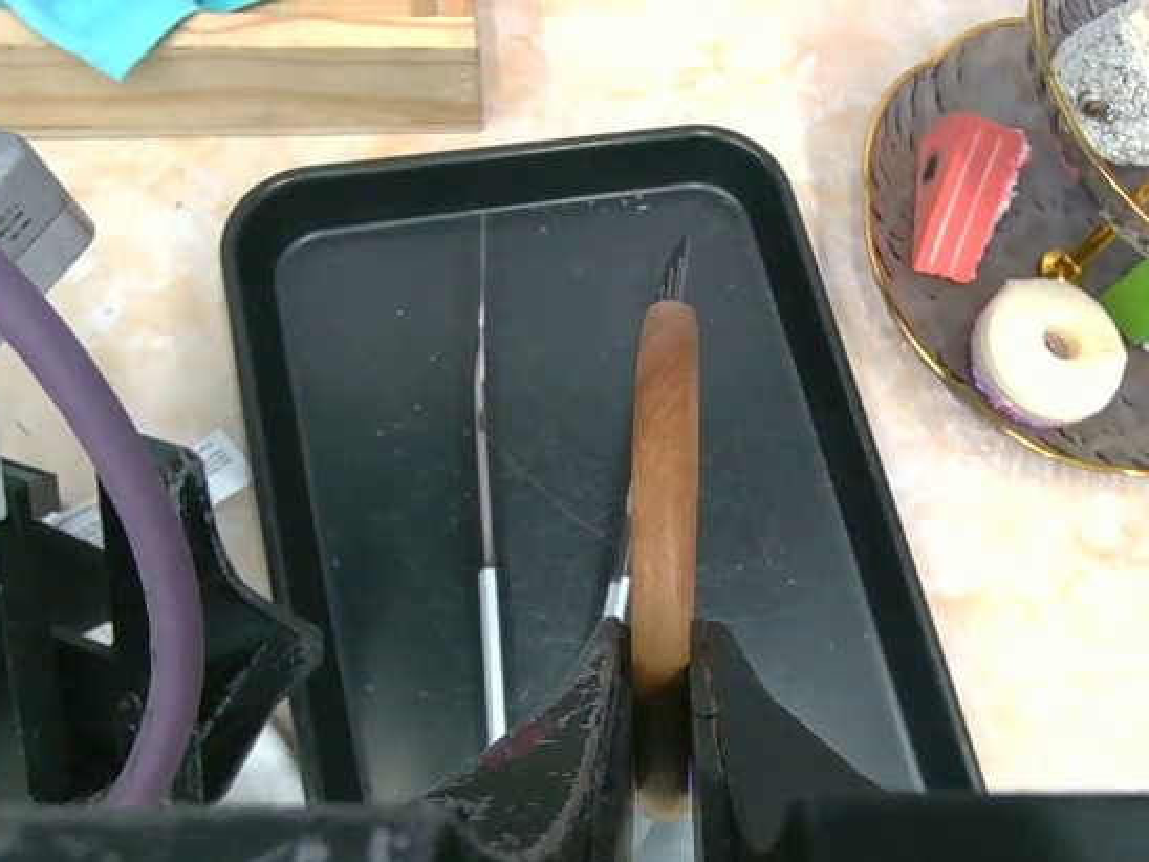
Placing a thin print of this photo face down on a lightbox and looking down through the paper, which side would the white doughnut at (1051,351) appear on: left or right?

left

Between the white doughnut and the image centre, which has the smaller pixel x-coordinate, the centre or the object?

the centre

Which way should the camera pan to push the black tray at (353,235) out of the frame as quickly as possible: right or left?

right

